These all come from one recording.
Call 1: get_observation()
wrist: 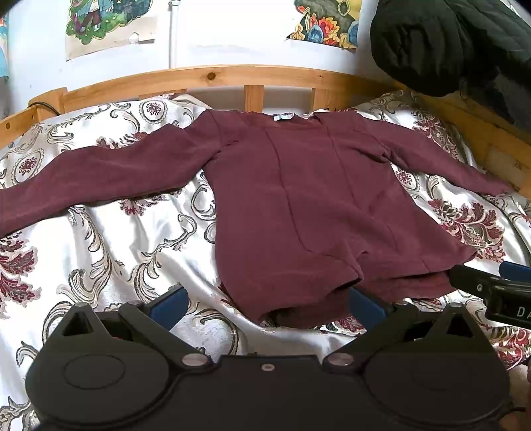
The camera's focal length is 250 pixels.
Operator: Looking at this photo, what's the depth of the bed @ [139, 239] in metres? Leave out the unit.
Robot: 0.283
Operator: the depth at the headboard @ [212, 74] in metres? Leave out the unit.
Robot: 0.499
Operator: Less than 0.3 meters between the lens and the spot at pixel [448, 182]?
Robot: Nope
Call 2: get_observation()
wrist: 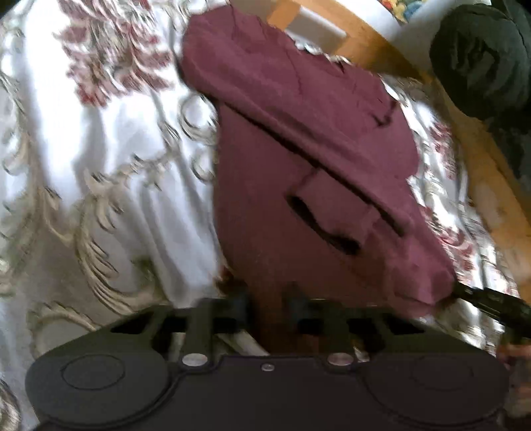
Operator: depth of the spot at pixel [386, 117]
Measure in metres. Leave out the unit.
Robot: 0.391
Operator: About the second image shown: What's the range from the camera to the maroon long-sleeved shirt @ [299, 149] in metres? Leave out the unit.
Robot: 0.252
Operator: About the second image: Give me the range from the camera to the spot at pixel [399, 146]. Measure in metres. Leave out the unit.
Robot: 0.390
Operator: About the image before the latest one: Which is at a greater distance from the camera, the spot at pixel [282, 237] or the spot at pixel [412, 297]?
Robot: spot at pixel [282, 237]
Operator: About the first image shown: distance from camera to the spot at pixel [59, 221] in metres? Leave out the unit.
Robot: 0.215
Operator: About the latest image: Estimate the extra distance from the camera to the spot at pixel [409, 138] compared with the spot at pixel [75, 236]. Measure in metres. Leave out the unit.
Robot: 0.302
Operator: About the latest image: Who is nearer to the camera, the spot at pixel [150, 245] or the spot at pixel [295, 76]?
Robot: spot at pixel [150, 245]
